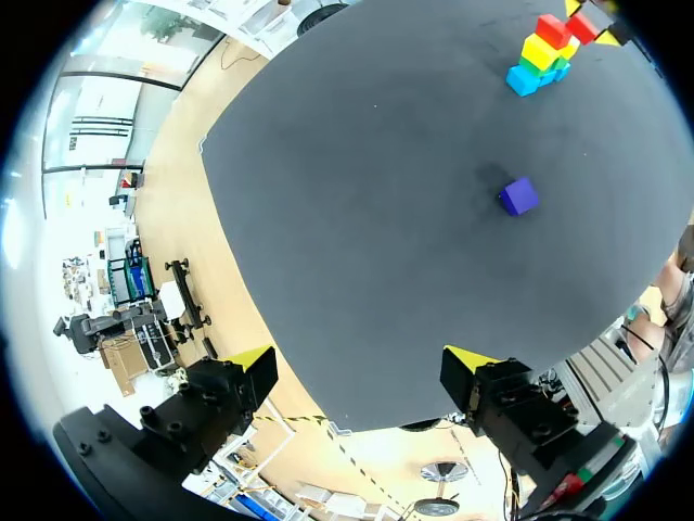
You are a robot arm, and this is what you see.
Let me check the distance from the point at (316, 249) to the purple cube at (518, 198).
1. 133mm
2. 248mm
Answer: 2
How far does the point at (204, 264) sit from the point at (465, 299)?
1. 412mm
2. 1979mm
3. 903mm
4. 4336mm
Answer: 2
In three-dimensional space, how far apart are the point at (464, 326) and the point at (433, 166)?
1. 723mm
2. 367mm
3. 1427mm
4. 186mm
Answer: 4
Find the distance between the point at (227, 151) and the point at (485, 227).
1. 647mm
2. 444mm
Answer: 2
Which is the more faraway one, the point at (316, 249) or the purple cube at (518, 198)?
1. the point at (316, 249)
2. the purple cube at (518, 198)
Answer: 1
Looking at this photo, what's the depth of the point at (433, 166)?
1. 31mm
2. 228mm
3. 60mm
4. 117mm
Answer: 2
